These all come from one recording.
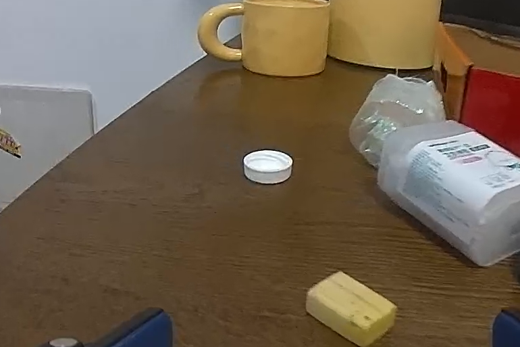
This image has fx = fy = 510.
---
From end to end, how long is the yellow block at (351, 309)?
3.6 cm
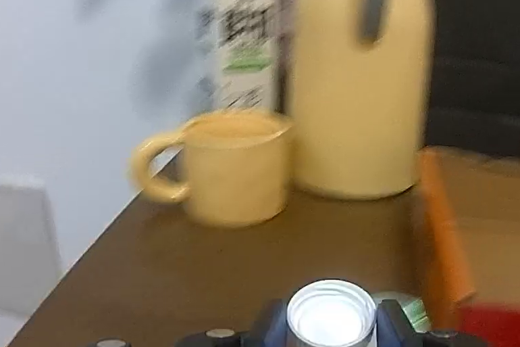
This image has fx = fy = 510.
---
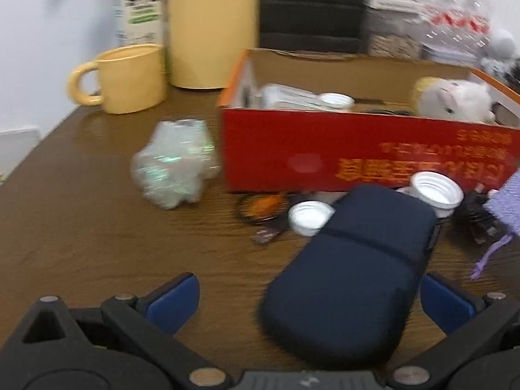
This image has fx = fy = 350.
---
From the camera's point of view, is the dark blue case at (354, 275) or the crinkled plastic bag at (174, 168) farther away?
the crinkled plastic bag
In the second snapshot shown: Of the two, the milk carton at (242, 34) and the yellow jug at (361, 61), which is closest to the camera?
the yellow jug
